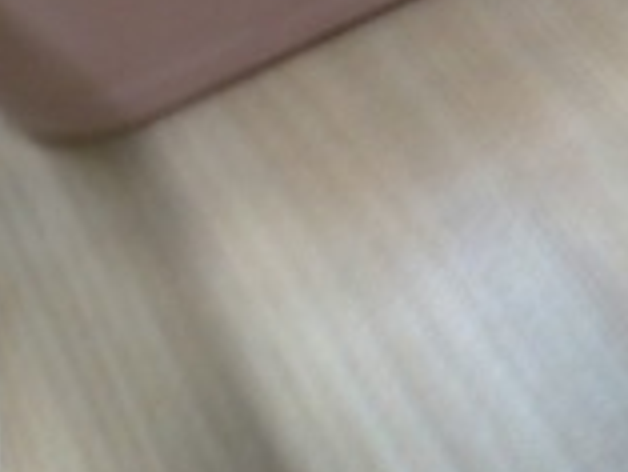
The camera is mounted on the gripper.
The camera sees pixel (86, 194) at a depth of 19.1 centimetres.
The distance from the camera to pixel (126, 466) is 15.7 centimetres.
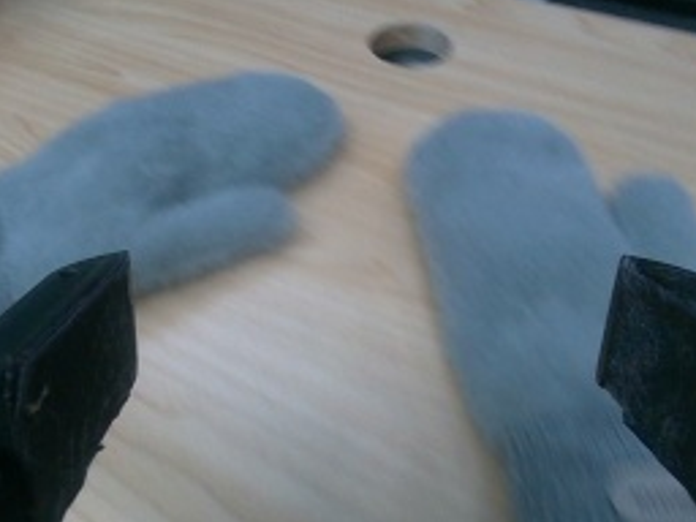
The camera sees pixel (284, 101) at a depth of 28.0 centimetres.
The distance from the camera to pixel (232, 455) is 19.8 centimetres.
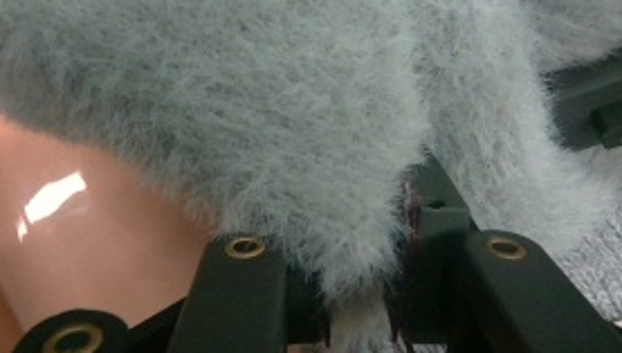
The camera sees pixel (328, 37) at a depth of 8.4 centimetres.
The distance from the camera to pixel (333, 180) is 8.4 centimetres.
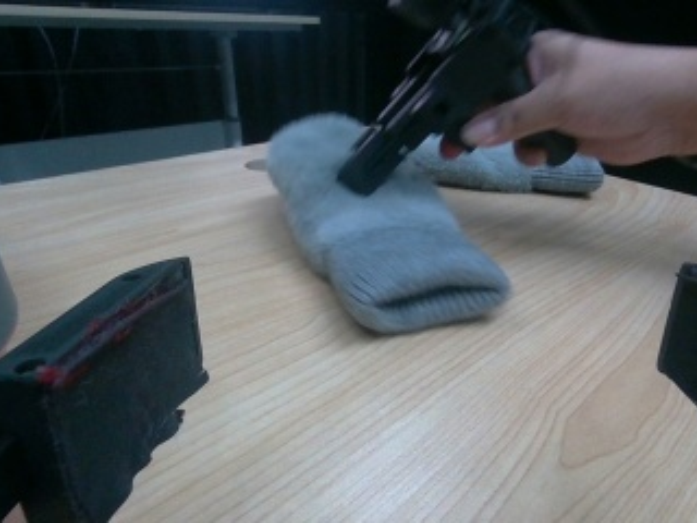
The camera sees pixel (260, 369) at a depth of 20.6 centimetres.
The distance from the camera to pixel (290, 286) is 27.0 centimetres.
